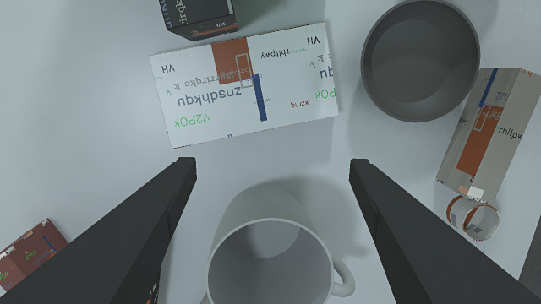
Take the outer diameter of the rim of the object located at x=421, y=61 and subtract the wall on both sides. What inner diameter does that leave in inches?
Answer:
Roughly 4 in.
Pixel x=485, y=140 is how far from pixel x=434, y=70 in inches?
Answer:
Roughly 3 in.
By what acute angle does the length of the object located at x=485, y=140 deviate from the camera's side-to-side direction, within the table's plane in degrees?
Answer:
Roughly 72°.
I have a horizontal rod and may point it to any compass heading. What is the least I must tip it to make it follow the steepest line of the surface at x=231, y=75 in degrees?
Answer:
Roughly 0°.
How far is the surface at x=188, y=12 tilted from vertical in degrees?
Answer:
Roughly 90°.
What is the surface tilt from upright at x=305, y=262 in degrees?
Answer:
Roughly 5°.
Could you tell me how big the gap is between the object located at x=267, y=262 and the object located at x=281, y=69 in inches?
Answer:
Roughly 2 in.
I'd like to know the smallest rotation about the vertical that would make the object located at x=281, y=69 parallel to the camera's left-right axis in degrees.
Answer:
Roughly 11°.
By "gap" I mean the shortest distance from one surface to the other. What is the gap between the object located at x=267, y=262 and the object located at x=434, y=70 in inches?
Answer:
Roughly 4 in.
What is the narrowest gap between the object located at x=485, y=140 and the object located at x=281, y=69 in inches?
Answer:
Roughly 5 in.
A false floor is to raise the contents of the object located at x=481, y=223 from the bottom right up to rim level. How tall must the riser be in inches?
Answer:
Roughly 1 in.
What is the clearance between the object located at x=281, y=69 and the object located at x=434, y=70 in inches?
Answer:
Roughly 1 in.
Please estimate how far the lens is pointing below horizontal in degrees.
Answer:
Roughly 77°.
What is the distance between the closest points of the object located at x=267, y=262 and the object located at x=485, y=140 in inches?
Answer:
Roughly 4 in.
